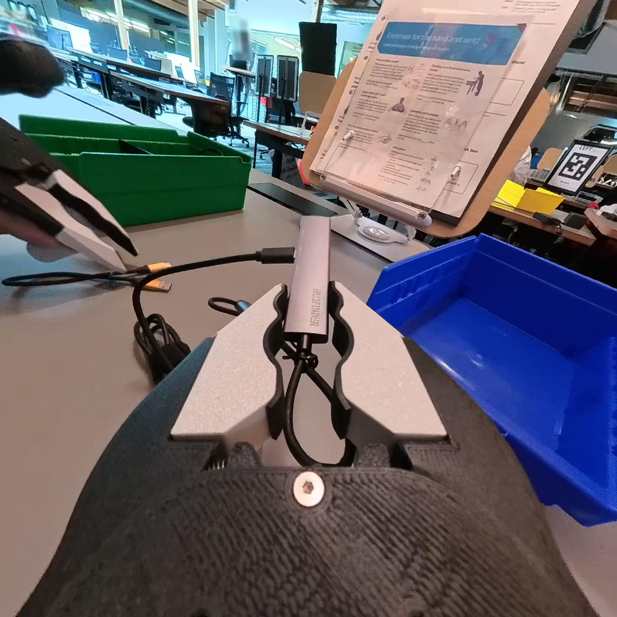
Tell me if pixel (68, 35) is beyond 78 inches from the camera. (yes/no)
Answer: yes
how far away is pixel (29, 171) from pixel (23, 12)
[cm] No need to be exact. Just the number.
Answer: 718
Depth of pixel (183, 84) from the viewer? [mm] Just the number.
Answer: 4911
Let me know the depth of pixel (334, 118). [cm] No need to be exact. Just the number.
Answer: 48
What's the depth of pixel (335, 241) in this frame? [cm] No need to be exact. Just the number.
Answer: 52
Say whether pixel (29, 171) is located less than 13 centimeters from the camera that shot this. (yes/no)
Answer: no
